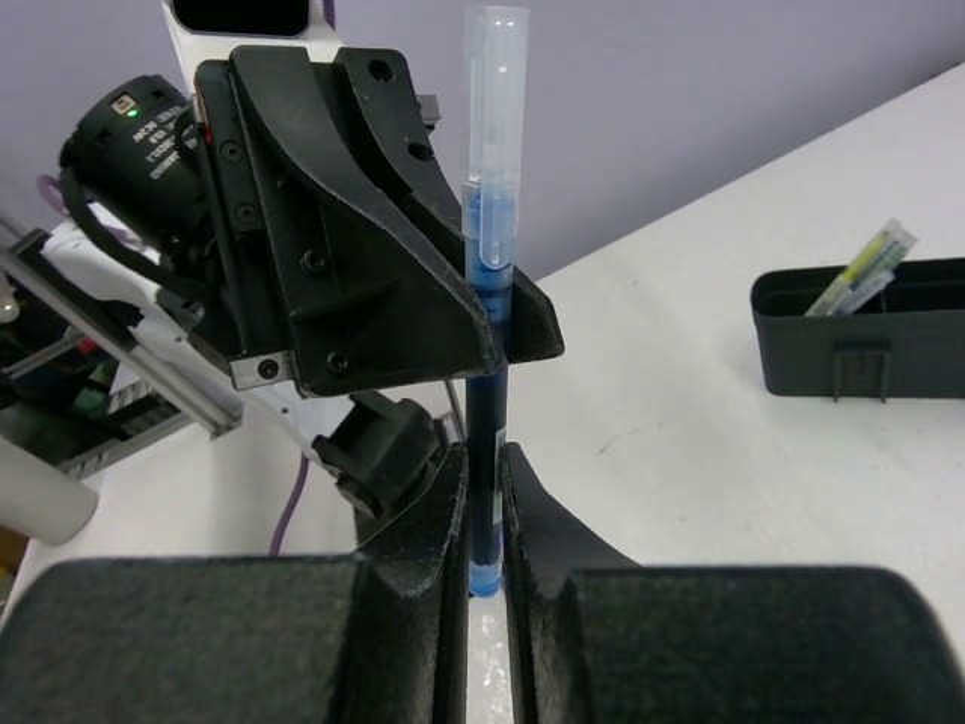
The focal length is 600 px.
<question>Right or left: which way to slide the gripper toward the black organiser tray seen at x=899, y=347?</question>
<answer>Right.</answer>
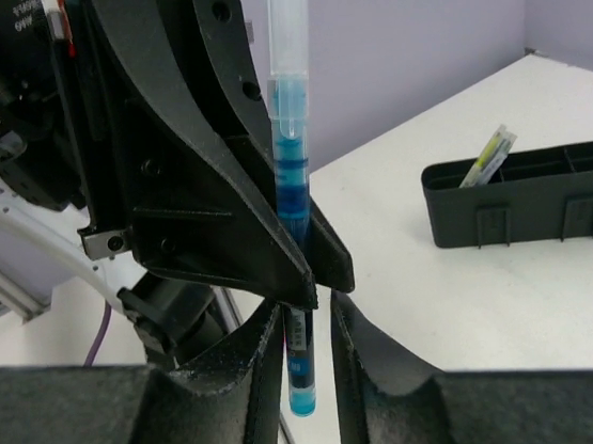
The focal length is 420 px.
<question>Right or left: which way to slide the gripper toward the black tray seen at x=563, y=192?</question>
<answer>Right.</answer>
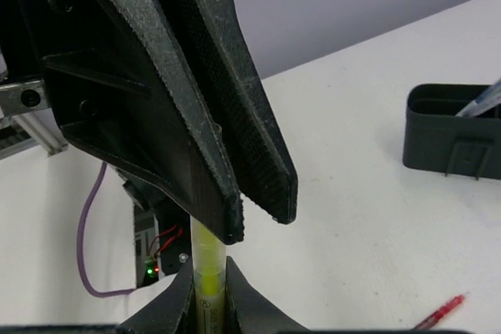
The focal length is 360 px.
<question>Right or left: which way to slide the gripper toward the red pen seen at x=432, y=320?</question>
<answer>Right.</answer>
